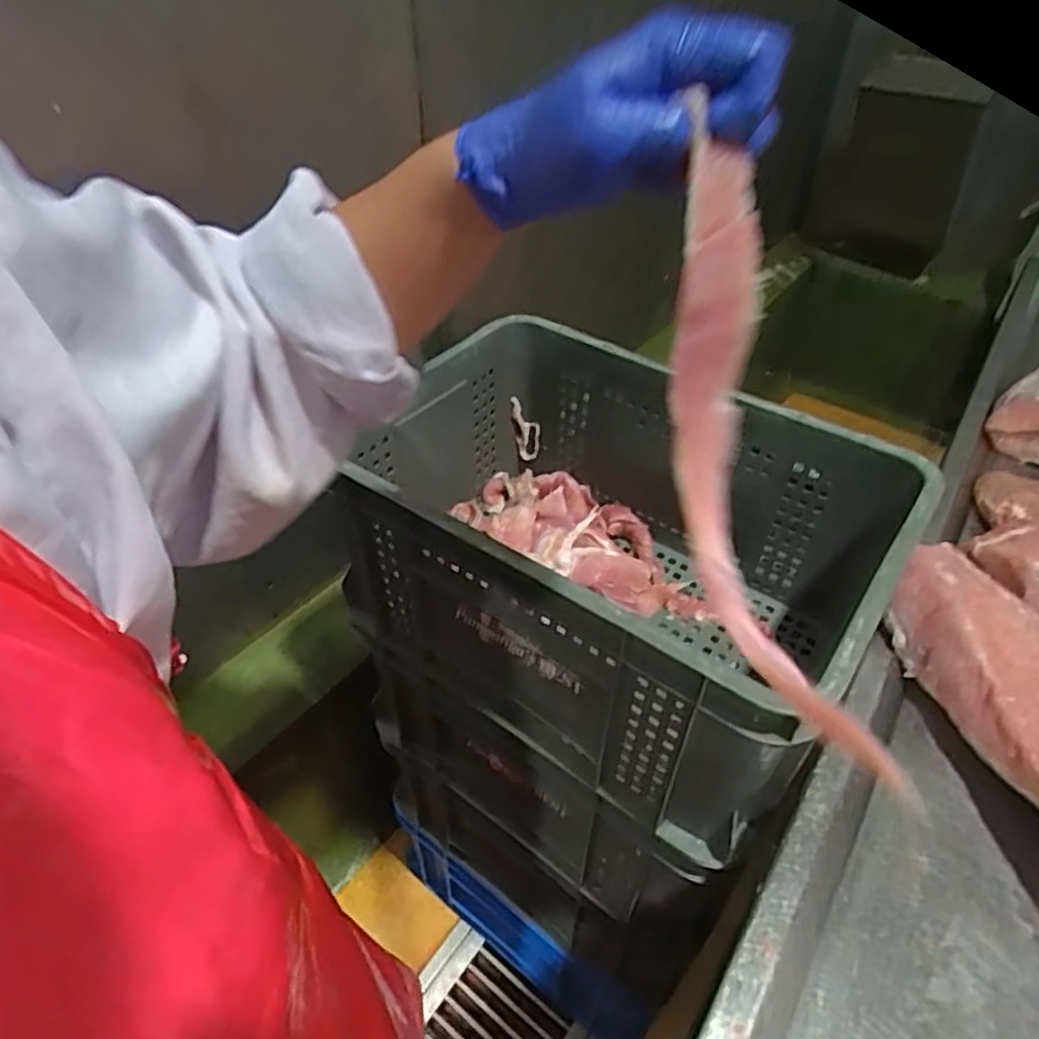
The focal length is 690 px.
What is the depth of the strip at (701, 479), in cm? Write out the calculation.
Endpoints: (692, 85), (873, 773)
True size ≈ 30.7 cm
Size in the image = √((873 − 692)² + (773 − 85)²) = 711 px
Distance from the camera = focal length × true size / size in the image = 690 × 30.7 / 711 = 29.8 cm
